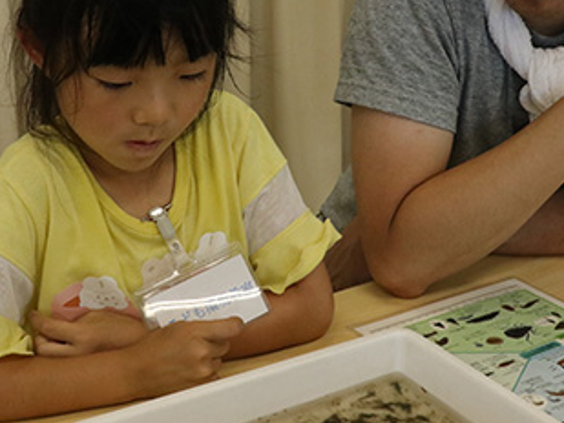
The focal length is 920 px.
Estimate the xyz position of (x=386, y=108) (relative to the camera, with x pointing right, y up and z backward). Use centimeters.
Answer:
(13, 13, -117)

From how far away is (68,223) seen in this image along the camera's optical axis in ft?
3.31

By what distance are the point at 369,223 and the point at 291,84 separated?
130cm

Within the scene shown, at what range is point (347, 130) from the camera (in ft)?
8.90

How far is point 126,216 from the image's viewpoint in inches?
41.0

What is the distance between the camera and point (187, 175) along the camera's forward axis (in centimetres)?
109

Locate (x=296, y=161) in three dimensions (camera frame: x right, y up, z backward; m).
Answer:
(0.04, 0.14, -2.54)

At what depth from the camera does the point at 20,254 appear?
955 mm

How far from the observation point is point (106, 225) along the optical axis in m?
1.04

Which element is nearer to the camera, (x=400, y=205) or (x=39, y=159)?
(x=39, y=159)

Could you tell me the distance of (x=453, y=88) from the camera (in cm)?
122

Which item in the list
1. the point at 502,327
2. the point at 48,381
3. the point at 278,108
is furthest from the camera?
the point at 278,108

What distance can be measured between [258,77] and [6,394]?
169 centimetres

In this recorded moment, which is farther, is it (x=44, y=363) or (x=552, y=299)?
(x=552, y=299)

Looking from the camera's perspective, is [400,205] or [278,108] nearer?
[400,205]

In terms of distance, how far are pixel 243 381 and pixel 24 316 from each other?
32 cm

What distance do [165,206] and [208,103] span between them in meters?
0.13

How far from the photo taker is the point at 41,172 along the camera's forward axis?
0.99 metres

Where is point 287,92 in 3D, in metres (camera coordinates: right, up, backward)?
(0.01, 0.32, -2.46)

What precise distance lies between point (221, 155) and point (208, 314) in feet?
0.69

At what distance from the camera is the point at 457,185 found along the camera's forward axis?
1.13 metres

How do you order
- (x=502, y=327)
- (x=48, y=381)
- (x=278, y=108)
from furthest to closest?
(x=278, y=108) → (x=502, y=327) → (x=48, y=381)

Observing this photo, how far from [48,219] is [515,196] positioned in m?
0.55
